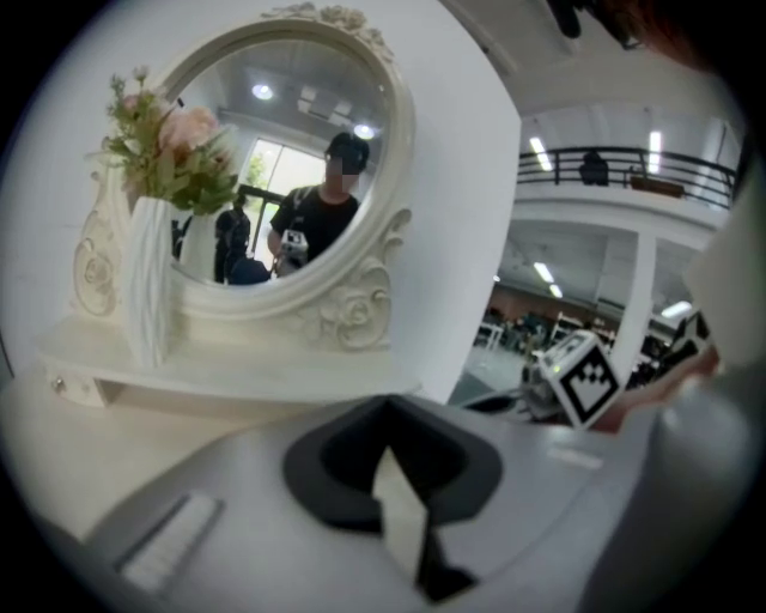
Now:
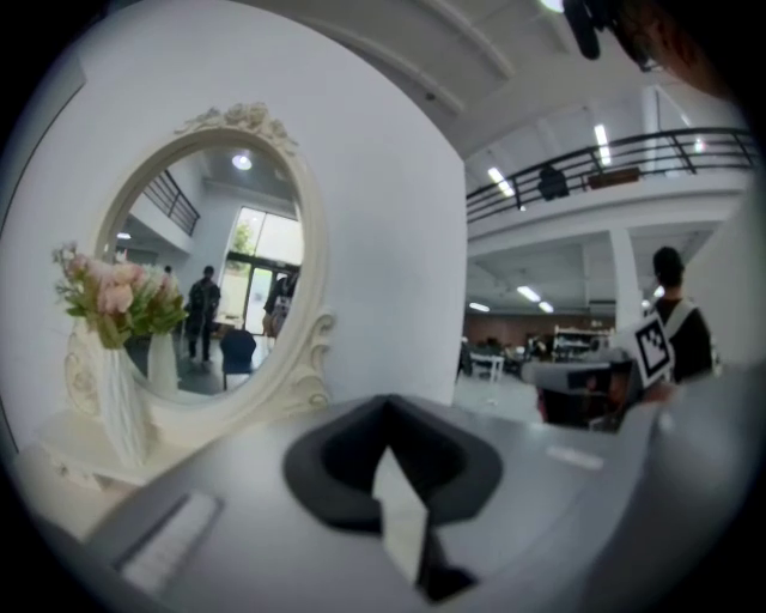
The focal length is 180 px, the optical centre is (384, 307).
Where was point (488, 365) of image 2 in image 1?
[488, 333]
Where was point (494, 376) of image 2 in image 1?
[491, 344]
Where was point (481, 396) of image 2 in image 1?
[475, 360]
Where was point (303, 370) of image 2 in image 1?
[374, 261]
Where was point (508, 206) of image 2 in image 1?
[544, 179]
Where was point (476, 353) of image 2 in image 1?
hidden
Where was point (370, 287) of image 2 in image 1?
[436, 203]
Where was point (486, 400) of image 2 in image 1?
[479, 364]
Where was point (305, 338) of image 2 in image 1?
[384, 227]
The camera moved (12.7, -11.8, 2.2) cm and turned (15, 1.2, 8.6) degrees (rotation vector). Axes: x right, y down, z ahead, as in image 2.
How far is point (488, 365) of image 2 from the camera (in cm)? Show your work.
Same point in image 1: (488, 333)
Lens distortion: too large to triangulate
Depth by eye ≈ 492.8 cm
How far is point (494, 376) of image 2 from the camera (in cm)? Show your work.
Same point in image 1: (491, 344)
Lens distortion: too large to triangulate
Depth by eye ≈ 475.0 cm
